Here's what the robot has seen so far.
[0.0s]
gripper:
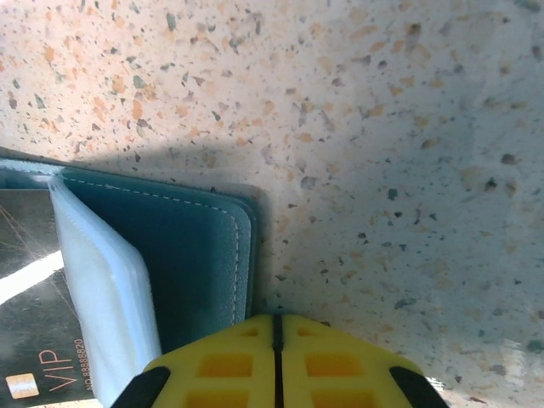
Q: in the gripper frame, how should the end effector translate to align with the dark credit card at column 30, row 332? Left: 8.2 centimeters and down: 1.3 centimeters
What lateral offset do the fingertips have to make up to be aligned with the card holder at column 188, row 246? Left: 2.3 centimeters
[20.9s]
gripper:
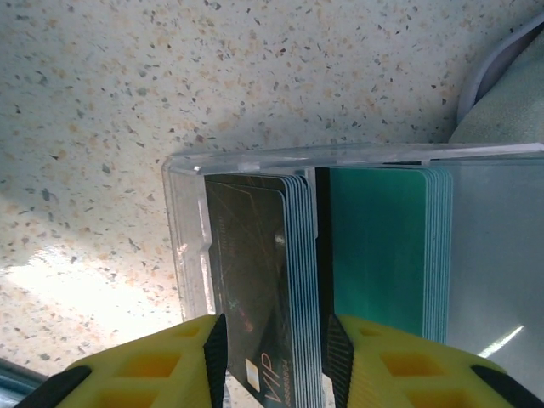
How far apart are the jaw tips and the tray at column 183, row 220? Approx. 7.3 centimeters
